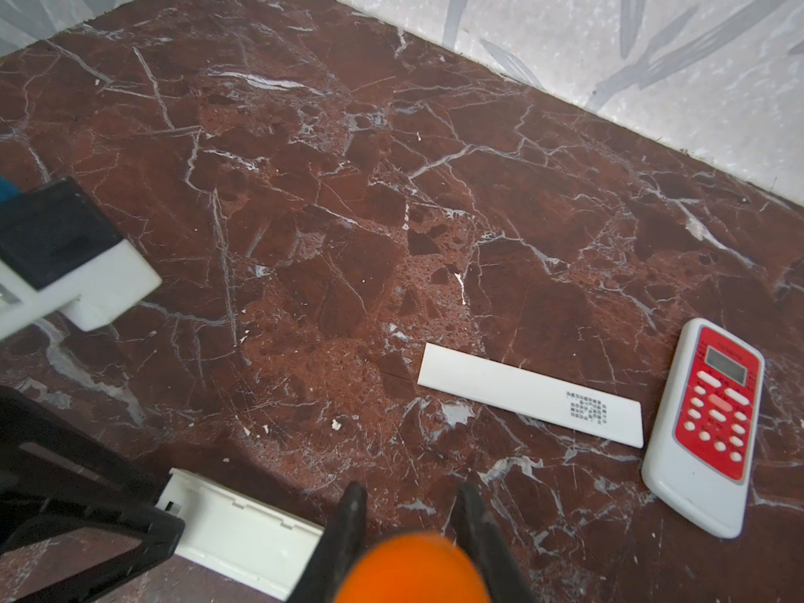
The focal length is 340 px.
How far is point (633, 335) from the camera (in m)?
0.264
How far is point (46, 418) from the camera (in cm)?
14.7
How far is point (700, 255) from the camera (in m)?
0.307
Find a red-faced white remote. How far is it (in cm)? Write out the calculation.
Pixel: (705, 428)
Opposite edges: (688, 518), (720, 327)
Span in pixels = √((720 - 688)² + (518 - 327)²) = 194 px
True span ≈ 13.3 cm
Distance from the camera = focal length × true span / span in pixels = 340 × 13.3 / 194 = 23.3 cm
